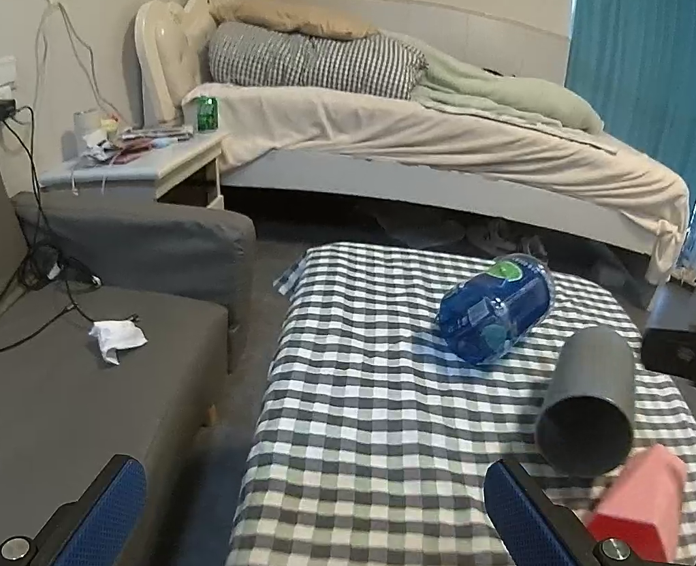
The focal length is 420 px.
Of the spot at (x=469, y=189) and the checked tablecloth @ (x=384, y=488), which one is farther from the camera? The spot at (x=469, y=189)
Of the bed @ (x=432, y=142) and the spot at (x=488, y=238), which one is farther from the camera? The spot at (x=488, y=238)
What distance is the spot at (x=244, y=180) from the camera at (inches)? 55.2 inches
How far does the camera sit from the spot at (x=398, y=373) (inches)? 12.1 inches
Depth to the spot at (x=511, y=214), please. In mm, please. 1369 millimetres
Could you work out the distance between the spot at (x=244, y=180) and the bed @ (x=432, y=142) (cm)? 64.7 centimetres
